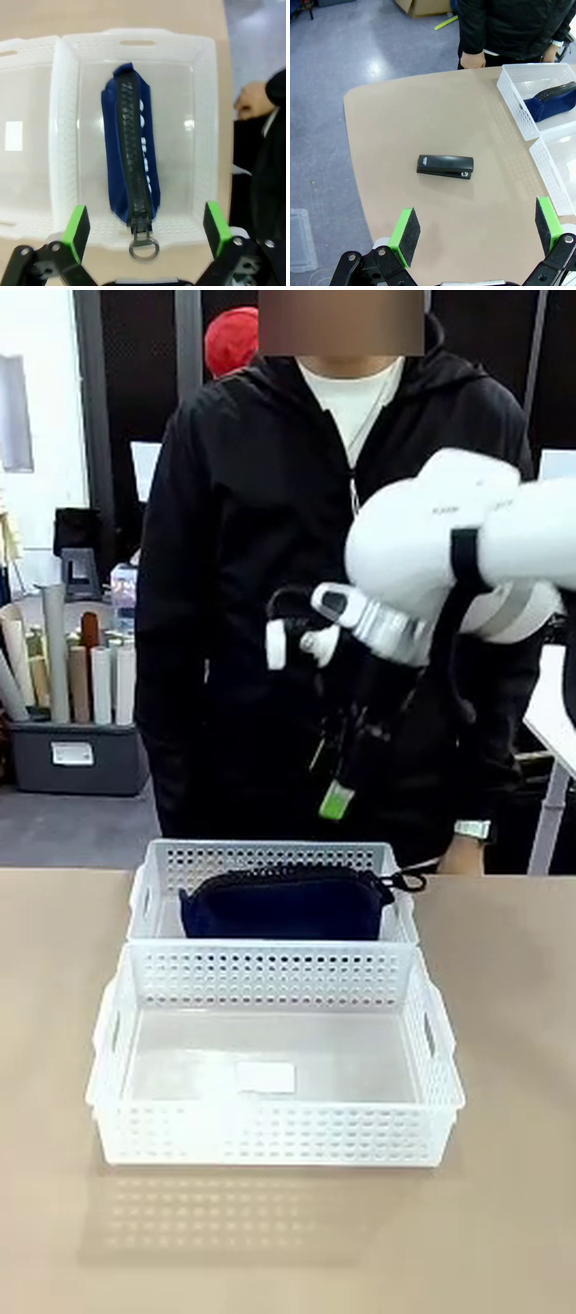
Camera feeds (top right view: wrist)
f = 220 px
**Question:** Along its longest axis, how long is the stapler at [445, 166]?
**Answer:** 11.2 centimetres

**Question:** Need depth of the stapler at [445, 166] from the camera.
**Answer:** 42.7 centimetres

